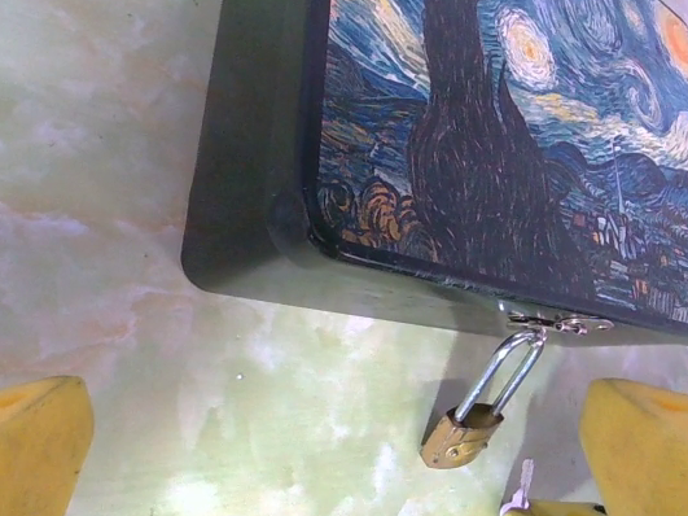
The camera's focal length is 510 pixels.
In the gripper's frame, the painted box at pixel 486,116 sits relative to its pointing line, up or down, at 2 cm up.
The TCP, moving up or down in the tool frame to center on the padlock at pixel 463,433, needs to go 10 cm down.
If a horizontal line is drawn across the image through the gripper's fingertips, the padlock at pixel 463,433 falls below it.
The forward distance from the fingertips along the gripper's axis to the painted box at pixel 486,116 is 8 cm.
